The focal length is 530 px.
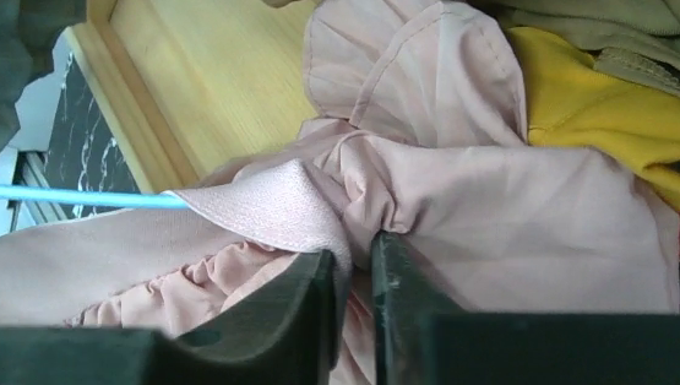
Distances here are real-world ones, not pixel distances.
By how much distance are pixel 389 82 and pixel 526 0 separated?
60 mm

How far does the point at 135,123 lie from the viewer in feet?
1.588

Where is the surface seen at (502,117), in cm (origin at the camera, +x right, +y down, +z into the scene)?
(4.8, -2.2, 15.2)

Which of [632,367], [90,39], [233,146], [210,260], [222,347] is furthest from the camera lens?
[90,39]

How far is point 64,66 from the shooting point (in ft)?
2.216

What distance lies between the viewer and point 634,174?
13.5cm

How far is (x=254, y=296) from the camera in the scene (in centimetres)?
9.7

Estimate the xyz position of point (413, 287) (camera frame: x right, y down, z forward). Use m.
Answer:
(0.014, 0.018, 0.098)

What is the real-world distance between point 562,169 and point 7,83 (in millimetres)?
459

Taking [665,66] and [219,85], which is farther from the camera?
[219,85]

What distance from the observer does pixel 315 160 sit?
157 millimetres

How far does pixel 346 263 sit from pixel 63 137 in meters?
0.659

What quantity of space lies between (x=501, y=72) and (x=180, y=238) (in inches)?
4.21

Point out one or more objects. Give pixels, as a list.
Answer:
- hanger wire (22, 193)

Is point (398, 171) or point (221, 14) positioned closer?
point (398, 171)

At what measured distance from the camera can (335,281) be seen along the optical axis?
13.0 cm

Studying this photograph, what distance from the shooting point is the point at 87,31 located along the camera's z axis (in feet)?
1.815

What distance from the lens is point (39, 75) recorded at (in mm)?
477
